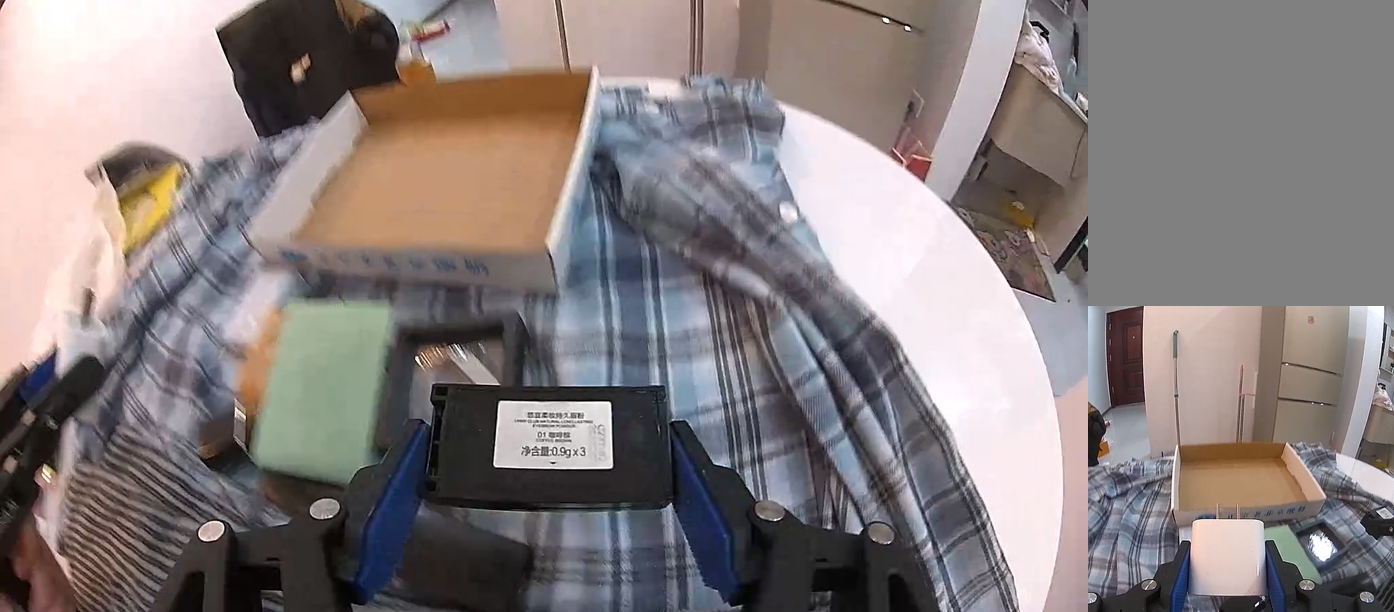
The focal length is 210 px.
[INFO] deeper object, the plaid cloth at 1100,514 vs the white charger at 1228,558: The plaid cloth.
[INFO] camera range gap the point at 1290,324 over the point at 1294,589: 1035 mm.
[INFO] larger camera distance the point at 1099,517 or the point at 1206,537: The point at 1099,517.
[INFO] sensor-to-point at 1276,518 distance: 307 mm.
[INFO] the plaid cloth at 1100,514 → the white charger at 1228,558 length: 277 mm.
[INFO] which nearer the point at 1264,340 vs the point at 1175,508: The point at 1175,508.
